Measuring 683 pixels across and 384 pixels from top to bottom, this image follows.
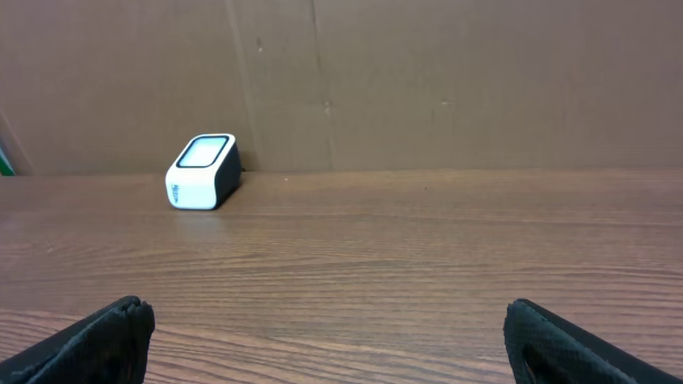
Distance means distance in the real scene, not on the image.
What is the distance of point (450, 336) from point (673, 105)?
0.485 m

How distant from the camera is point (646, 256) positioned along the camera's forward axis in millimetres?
370

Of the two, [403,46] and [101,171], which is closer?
[403,46]

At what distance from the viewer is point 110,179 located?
2.409 ft

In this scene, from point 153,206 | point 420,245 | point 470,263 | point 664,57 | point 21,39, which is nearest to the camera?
point 470,263

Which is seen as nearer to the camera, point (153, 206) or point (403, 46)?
point (403, 46)

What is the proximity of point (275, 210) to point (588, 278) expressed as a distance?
1.292 ft

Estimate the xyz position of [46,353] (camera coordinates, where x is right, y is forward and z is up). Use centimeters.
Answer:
(-5.4, 6.4, -3.0)

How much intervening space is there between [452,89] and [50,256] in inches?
24.82

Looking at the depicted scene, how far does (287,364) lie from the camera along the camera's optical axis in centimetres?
29.6

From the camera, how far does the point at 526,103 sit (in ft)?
1.767

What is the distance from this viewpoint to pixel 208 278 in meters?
0.408

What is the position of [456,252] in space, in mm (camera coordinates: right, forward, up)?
(130, 405, -68)

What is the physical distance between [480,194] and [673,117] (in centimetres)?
29.0

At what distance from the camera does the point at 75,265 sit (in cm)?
46.0

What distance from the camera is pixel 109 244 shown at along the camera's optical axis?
49.7 centimetres

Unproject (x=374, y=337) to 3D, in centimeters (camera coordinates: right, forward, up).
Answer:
(2.9, 31.3, -12.7)

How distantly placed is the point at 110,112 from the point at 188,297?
0.527 meters

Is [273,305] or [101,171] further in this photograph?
[101,171]

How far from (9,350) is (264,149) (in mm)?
441

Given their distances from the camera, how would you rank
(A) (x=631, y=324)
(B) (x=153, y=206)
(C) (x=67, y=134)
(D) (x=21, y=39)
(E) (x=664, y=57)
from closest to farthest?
(A) (x=631, y=324)
(E) (x=664, y=57)
(B) (x=153, y=206)
(D) (x=21, y=39)
(C) (x=67, y=134)

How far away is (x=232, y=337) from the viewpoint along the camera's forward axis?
32.8 centimetres

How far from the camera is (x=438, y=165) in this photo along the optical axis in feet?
2.006
